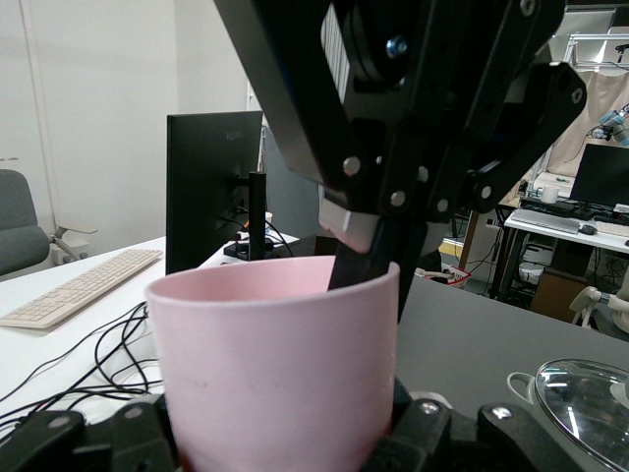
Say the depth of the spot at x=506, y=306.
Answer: 108.9 cm
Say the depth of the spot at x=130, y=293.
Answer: 97.6 cm
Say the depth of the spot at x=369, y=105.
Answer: 12.6 cm
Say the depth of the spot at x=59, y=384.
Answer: 66.4 cm
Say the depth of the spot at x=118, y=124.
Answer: 220.8 cm
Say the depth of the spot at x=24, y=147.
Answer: 185.4 cm
